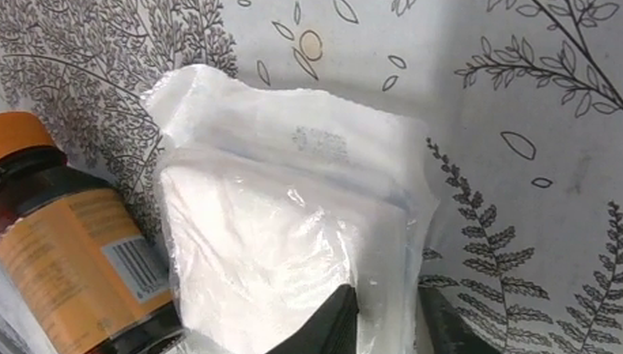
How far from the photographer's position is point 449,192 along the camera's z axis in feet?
0.44

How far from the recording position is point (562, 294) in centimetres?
12.1

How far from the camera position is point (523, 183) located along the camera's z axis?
0.12 m

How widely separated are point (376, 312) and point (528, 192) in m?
0.05

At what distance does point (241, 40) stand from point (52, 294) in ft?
0.34

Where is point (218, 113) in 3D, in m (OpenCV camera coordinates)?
(-0.025, -0.017, 0.171)

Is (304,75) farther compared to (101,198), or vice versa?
(101,198)

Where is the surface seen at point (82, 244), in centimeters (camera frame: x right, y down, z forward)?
(-7.4, 2.2, 20.1)

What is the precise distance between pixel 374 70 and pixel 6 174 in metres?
0.14

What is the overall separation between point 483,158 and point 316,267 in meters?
0.05

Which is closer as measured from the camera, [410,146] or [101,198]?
[410,146]

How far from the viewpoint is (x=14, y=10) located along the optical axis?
24.6 centimetres

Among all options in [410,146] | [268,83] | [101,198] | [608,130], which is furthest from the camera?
[101,198]

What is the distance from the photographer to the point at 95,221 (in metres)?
0.21

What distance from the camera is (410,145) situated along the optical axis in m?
0.14

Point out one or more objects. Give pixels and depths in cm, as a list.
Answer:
- white gauze packet (271, 222): 15.5 cm
- amber bottle (72, 256): 19.8 cm

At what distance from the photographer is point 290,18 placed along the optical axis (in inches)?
6.00

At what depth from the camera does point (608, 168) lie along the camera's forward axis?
0.353 ft
